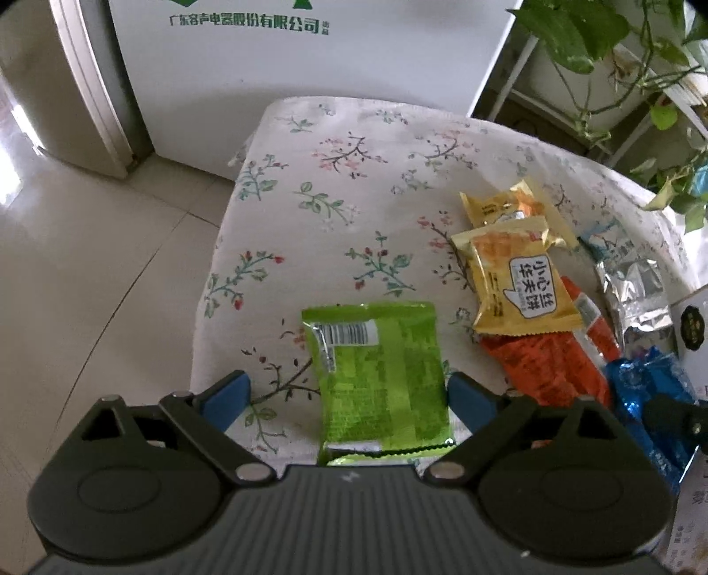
How far into the scene is the floral tablecloth seen at (319, 193), counting from the camera?
20.8 cm
Judge whether the white appliance seen at (283, 66) lies more than 60 cm away from the camera.
No
Can you tell how far the green snack packet seen at (383, 375) is from the camera?
14.3 cm
What's the difference between how far pixel (205, 100) is and how far pixel (249, 493) is from the camera?
31.3 cm
Seen from the camera, which is farther off, pixel (507, 318) or pixel (416, 79)?
Pixel (416, 79)
Of pixel (356, 481) and pixel (343, 99), which sits deeper in the scene?
Pixel (343, 99)
If I drew a straight line from the green snack packet seen at (383, 375) to pixel (416, 79), how long would it be?
26.8 cm
Estimate the distance from the camera to pixel (425, 430).
13.1 cm
